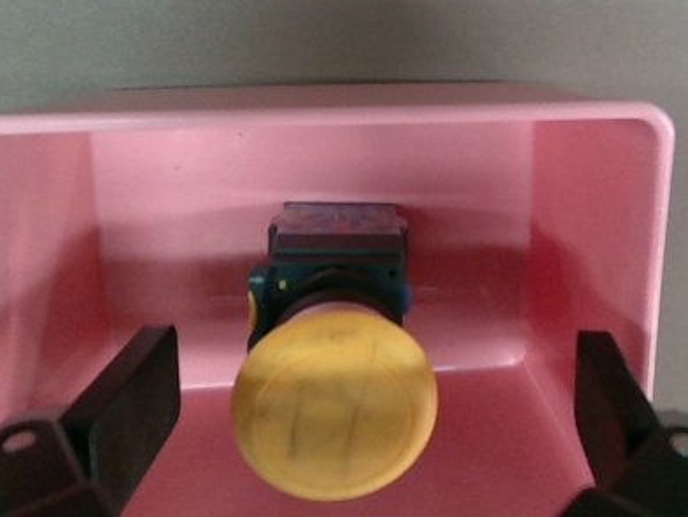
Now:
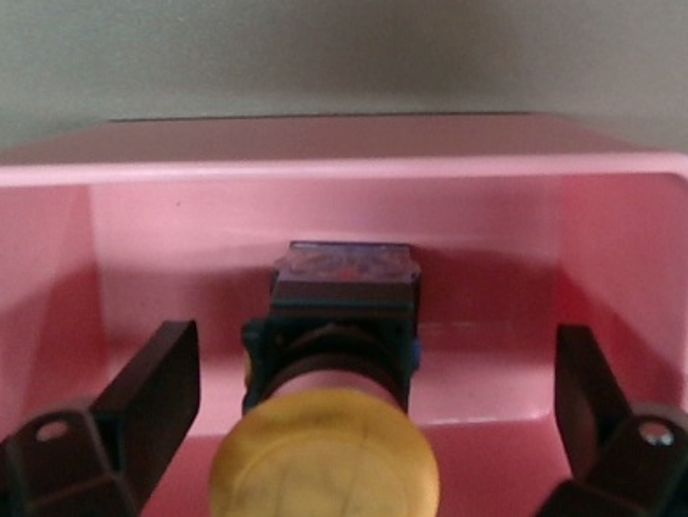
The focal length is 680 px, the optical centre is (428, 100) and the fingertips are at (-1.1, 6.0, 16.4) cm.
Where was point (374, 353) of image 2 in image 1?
[371, 291]
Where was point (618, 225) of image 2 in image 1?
[588, 176]
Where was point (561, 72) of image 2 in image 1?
[532, 44]
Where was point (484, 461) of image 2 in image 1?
[468, 402]
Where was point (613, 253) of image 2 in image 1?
[582, 203]
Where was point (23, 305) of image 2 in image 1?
[40, 265]
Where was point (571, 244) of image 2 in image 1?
[543, 198]
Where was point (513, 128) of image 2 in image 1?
[489, 89]
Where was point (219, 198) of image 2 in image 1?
[216, 160]
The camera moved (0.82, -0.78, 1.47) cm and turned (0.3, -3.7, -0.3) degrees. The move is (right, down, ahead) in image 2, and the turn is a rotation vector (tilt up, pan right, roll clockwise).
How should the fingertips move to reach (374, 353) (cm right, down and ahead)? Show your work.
Same point in image 1: (371, 291)
Lens distortion: small
With the camera's turn undone = (371, 291) rotated by (-0.3, 3.7, 0.3) degrees = (414, 294)
Disparity in y = 294 − 353 = -59 px
Pixels from centre = 294 − 100 = 194 px
Depth = (focal length × move down − pixels from centre × move ahead) ÷ disparity = (680 × (-0.78) − 194 × 1.47) ÷ (-59) = (-530.4 − 285.18) ÷ (-59) = -815.58 ÷ (-59) = 13.8 cm
Right of the camera = (x − centre x) × depth ÷ focal length = (374 − 428) × 13.8 ÷ 680 = -1.1 cm
Down from the camera = (y − centre y) × depth ÷ focal length = (353 − 100) × 13.8 ÷ 680 = 5.1 cm
From the fingertips = (right, down, depth) − fingertips = (-1.1, 5.1, 13.8) − (-1.1, 6.0, 16.4) = (0.0, -0.9, -2.6) cm
Would closing now pinch that exact spot? maybe
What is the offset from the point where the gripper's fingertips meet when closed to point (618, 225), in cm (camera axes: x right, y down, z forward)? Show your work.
Same point in image 1: (588, 176)
Lens distortion: small
With the camera's turn undone = (588, 176) rotated by (-0.3, 3.7, 0.3) degrees = (635, 182)
Disparity in y = 182 − 225 = -43 px
Pixels from centre = 182 − 100 = 82 px
Depth = (focal length × move down − pixels from centre × move ahead) ÷ disparity = (680 × (-0.78) − 82 × 1.47) ÷ (-43) = (-530.4 − 120.54) ÷ (-43) = -650.94 ÷ (-43) = 15.1 cm
Right of the camera = (x − centre x) × depth ÷ focal length = (618 − 428) × 15.1 ÷ 680 = 4.2 cm
Down from the camera = (y − centre y) × depth ÷ focal length = (225 − 100) × 15.1 ÷ 680 = 2.8 cm
From the fingertips = (right, down, depth) − fingertips = (4.2, 2.8, 15.1) − (-1.1, 6.0, 16.4) = (5.3, -3.2, -1.3) cm
Would closing now pinch that exact spot? no
